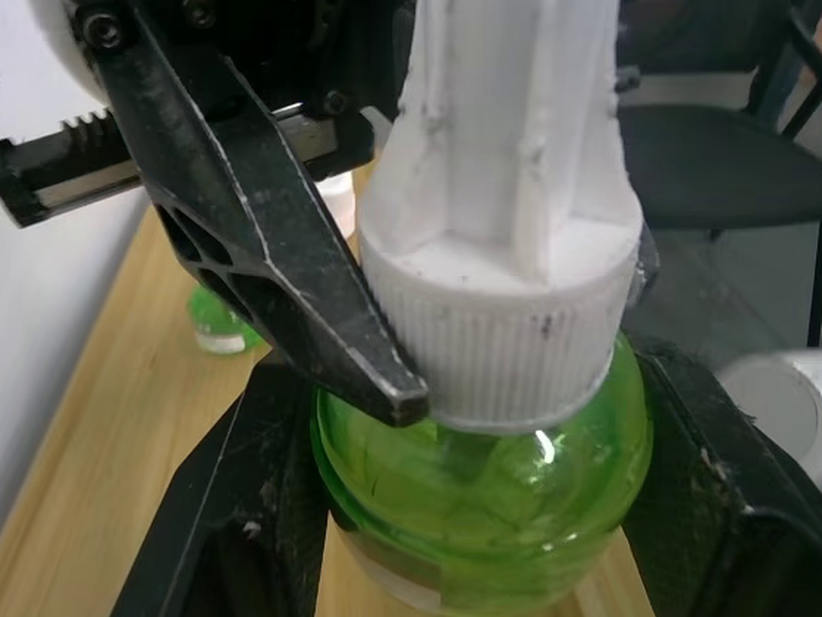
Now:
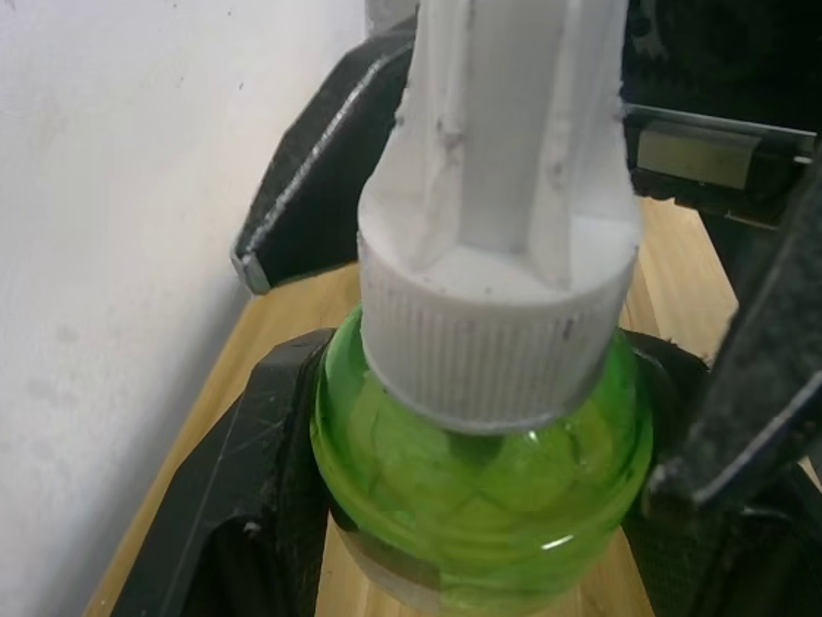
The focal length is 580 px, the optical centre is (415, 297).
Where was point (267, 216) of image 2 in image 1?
moved
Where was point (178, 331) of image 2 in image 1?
out of view
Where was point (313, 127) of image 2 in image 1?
moved
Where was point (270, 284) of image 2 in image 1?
moved
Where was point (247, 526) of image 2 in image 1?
on the gripper
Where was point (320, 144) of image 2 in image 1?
moved
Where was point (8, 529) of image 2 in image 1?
out of view
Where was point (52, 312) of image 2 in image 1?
out of view
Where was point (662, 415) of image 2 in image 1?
on the gripper
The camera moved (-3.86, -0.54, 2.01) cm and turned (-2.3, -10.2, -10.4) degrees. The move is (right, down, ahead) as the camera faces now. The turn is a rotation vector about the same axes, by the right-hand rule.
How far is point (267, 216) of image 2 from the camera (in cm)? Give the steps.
In image 1: it moved, so can't triangulate
Depth ≈ 6.3 cm
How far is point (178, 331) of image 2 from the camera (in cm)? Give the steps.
In image 1: out of view, so can't triangulate
Depth ≈ 31.3 cm
